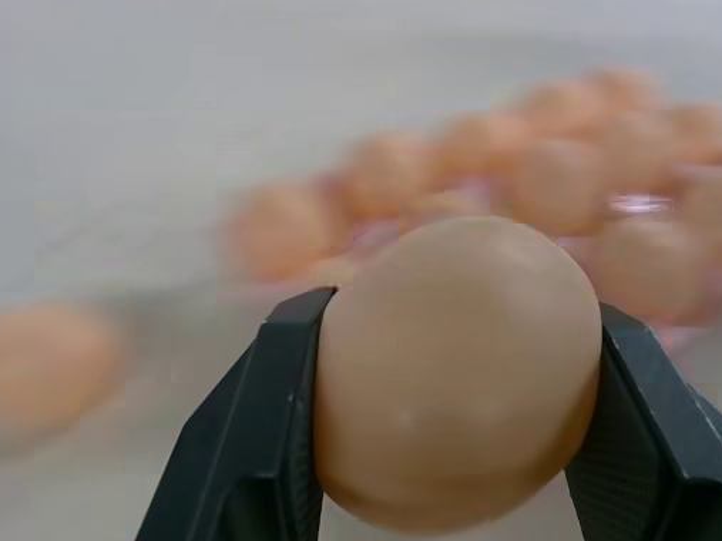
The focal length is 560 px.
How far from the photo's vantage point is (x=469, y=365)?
67 mm

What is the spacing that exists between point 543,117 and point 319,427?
0.203 metres

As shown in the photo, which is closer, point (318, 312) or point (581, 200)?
point (318, 312)

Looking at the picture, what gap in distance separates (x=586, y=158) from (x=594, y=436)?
0.524 feet

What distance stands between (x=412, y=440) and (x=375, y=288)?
0.021m

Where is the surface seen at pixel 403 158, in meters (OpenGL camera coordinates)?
(0.017, 0.044, -0.219)

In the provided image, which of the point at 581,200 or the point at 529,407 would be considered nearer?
the point at 529,407

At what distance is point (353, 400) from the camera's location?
0.069 meters

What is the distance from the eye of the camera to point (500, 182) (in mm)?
218

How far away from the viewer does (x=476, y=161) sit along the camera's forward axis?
8.65 inches

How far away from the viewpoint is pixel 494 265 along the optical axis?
0.238 feet

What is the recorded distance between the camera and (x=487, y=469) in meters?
0.066

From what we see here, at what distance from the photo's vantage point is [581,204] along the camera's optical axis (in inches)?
8.02

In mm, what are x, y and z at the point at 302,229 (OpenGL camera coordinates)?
(-20, 14, -202)

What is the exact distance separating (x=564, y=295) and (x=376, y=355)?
0.085 ft

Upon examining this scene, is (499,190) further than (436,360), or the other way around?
(499,190)

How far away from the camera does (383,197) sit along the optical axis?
21.4 cm

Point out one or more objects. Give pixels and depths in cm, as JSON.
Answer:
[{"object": "pale orange egg", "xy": [456, 370], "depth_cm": 6.7}]
